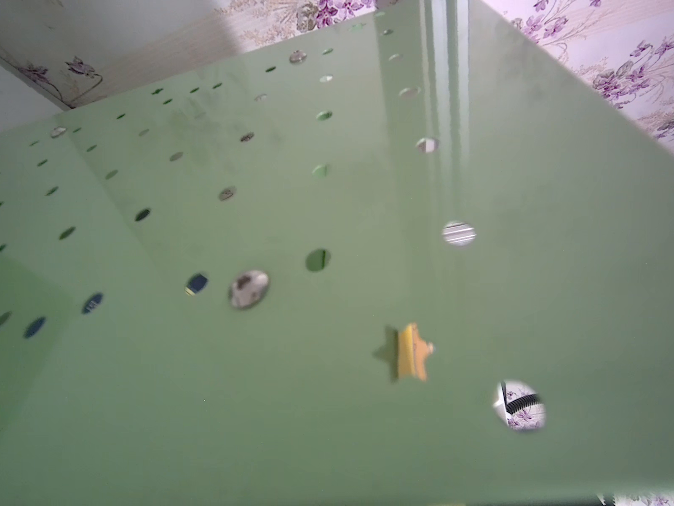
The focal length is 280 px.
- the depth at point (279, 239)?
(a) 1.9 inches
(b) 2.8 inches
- b
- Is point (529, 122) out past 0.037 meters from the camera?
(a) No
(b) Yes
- b
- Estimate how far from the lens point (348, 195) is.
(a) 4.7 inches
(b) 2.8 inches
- b
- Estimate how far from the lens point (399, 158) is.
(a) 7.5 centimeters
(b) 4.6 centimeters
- a
